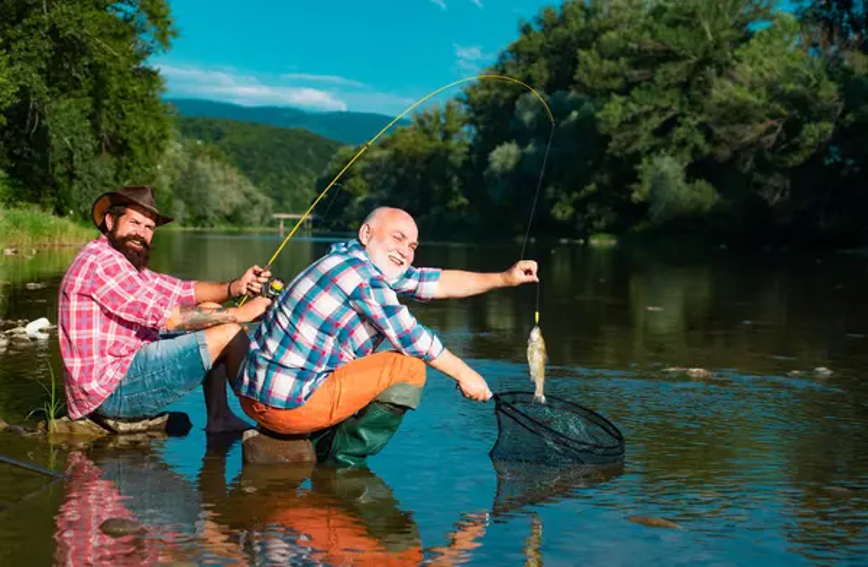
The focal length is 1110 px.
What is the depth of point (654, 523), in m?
4.984
